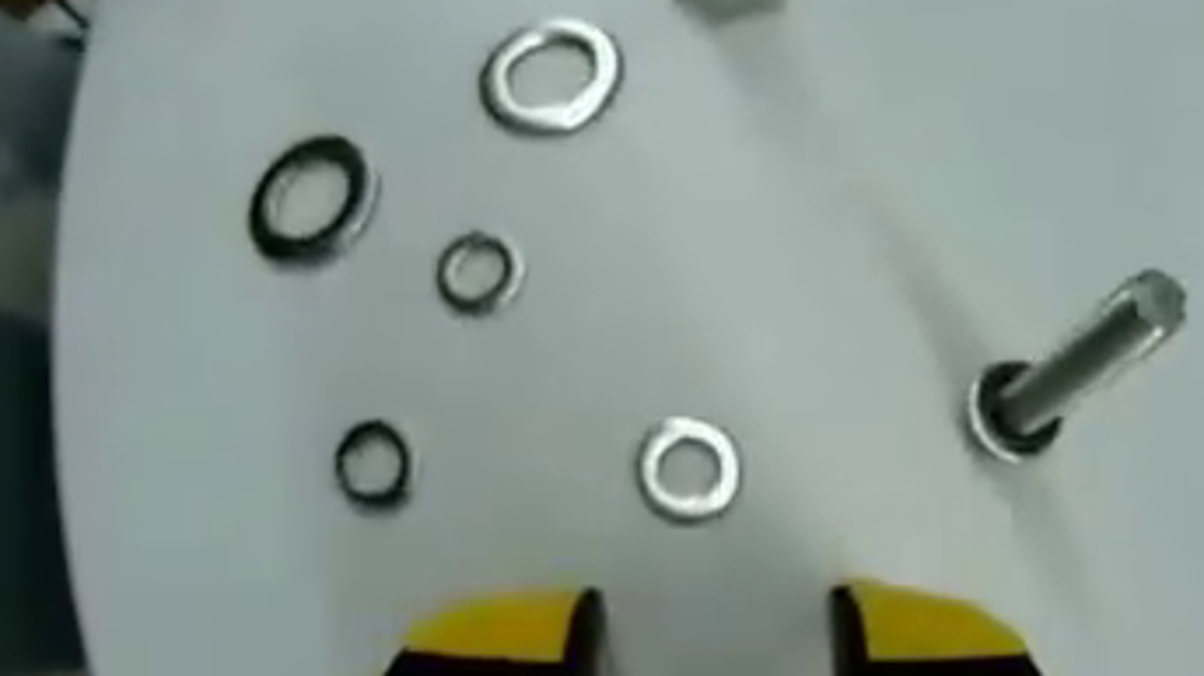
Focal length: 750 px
Input: Were the wrist camera rolled upside down about its lens axis, would the small bolt located at [1072, 366] show up to the left or right of the small washer located at [687, 464]?
Output: left
Input: If the small bolt located at [1072, 366] and the small washer located at [687, 464] swapped places, on which side of the small bolt located at [1072, 366] would the small washer located at [687, 464] then be in the image, right or left?
Output: right
